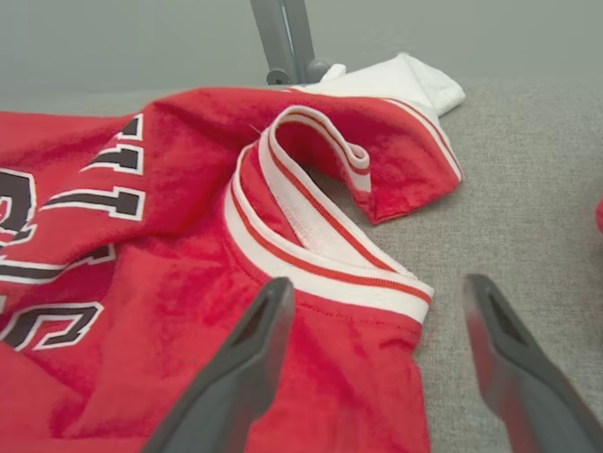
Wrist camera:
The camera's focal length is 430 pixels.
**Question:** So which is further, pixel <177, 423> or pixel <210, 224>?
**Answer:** pixel <210, 224>

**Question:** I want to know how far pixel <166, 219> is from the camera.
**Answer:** 0.202 m

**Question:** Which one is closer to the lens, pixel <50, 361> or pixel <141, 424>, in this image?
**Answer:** pixel <141, 424>

